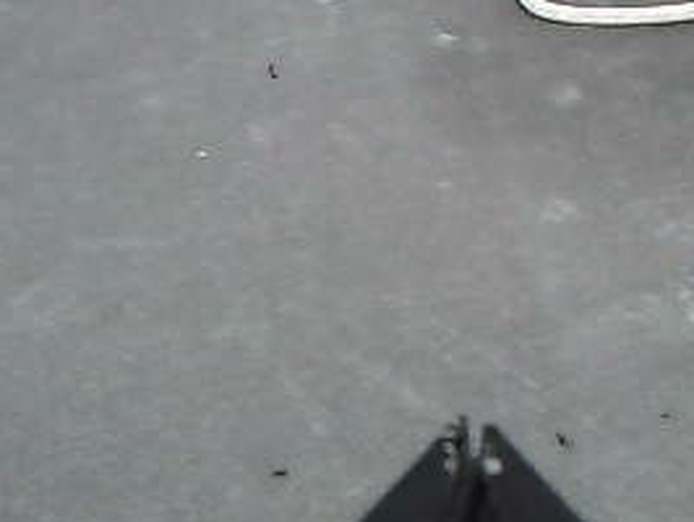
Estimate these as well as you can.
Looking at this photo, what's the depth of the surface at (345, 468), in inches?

12.0in

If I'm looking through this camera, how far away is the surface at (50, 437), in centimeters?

33.2cm

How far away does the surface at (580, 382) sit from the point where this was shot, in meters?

0.319m

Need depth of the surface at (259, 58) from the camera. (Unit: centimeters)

52.0cm

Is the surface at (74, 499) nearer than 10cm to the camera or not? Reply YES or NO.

NO

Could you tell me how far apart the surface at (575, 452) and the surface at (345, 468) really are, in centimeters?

5.8cm

